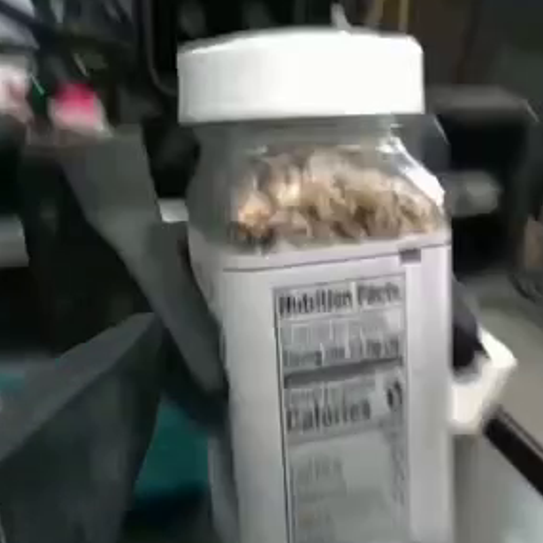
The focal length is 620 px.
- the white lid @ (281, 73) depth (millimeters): 98
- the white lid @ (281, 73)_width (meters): 0.014
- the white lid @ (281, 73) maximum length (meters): 0.042
